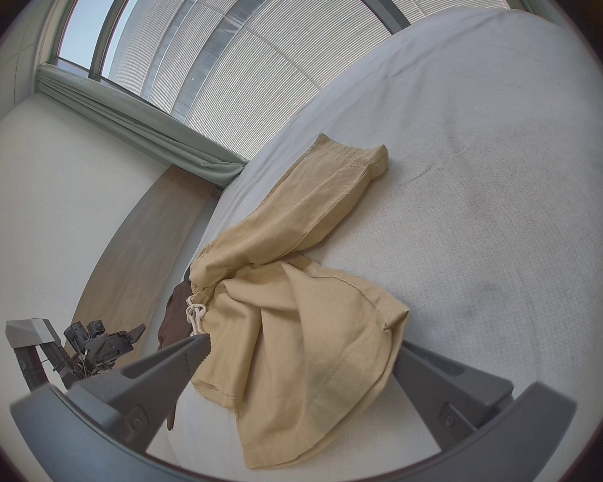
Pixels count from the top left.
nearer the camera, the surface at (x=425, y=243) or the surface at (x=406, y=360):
the surface at (x=406, y=360)
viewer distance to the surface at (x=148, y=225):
834 mm
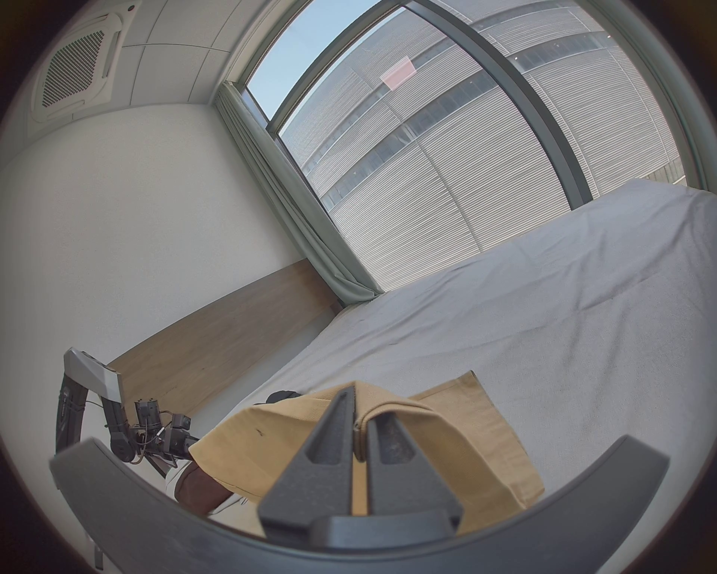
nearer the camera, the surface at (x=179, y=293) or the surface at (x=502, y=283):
the surface at (x=502, y=283)
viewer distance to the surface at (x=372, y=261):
1307 mm
